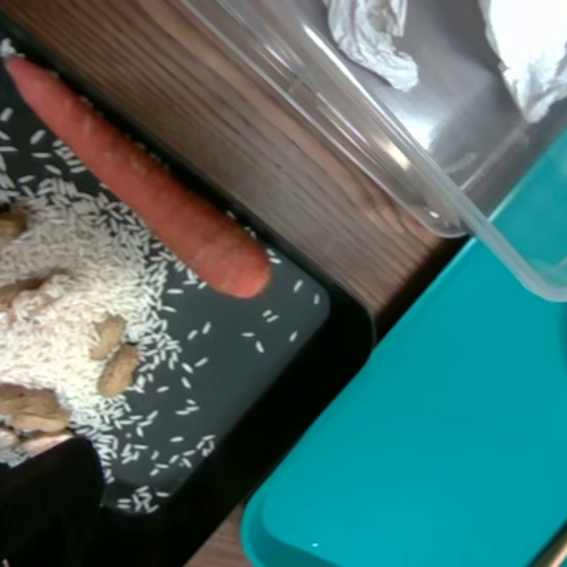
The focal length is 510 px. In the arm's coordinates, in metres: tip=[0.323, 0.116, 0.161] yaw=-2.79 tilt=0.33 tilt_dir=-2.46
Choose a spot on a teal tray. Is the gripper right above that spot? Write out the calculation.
Teal tray: pixel (430, 478)
Where the gripper would land: (244, 257)
Offset right in the picture: about 0.115 m
Offset up in the picture: about -0.171 m
Picture right, in the arm's axes = (cos(yaw), sin(yaw)) = (cos(-2.79), sin(-2.79)) = (-0.939, -0.344)
Picture up, in the arm's axes = (-sin(yaw), cos(yaw)) = (0.344, -0.939)
Move = offset right * picture right + offset up * picture up = 0.115 * (-0.939, -0.344) + (-0.171) * (0.344, -0.939) = (-0.167, 0.121) m
New position = tip + move = (0.323, 0.116) + (-0.167, 0.121) = (0.156, 0.237) m
Distance to move = sqrt((-0.167)^2 + 0.121^2) = 0.206 m
Lined up (within 0.02 m)? 0.206 >= 0.02, so no
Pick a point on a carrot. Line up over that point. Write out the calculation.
Carrot: pixel (207, 238)
Where the gripper would land: (244, 257)
Offset right in the picture: about -0.015 m
Offset up in the picture: about 0.009 m
Picture right, in the arm's axes = (cos(yaw), sin(yaw)) = (cos(-2.79), sin(-2.79)) = (-0.939, -0.344)
Picture up, in the arm's axes = (-sin(yaw), cos(yaw)) = (0.344, -0.939)
Move = offset right * picture right + offset up * picture up = -0.015 * (-0.939, -0.344) + 0.009 * (0.344, -0.939) = (0.017, -0.003) m
New position = tip + move = (0.323, 0.116) + (0.017, -0.003) = (0.340, 0.113) m
Distance to move = sqrt(0.017^2 + (-0.003)^2) = 0.017 m
Lined up already (within 0.02 m)? 0.017 < 0.02, so yes
